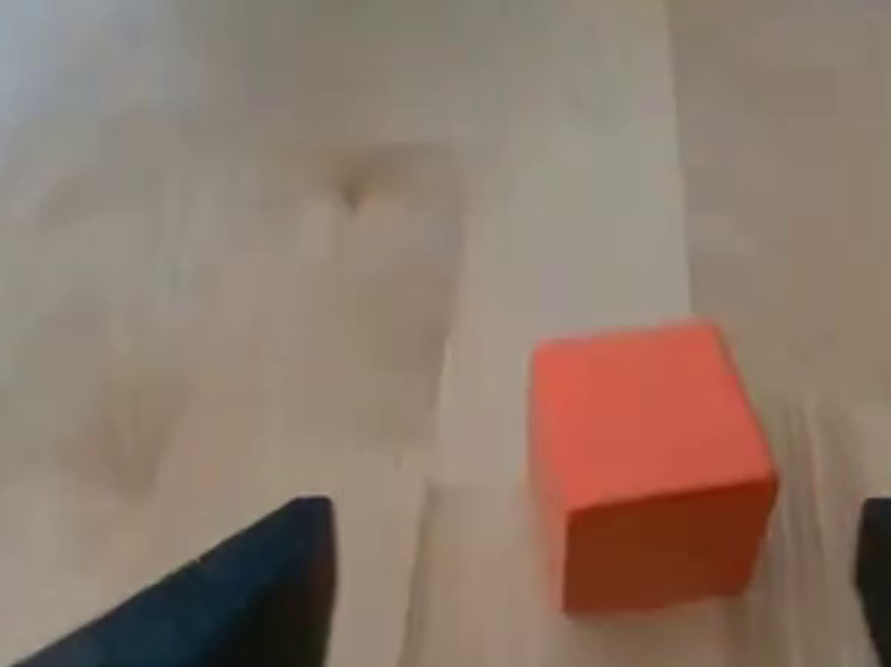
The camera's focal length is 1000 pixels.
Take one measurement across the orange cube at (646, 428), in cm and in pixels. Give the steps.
True size ≈ 4.1 cm
Edges: (633, 333), (672, 604)
Size in the image = √((672 − 633)² + (604 − 333)²) = 274 px
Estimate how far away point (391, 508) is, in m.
0.165
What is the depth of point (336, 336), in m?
0.191
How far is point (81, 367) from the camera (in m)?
0.187
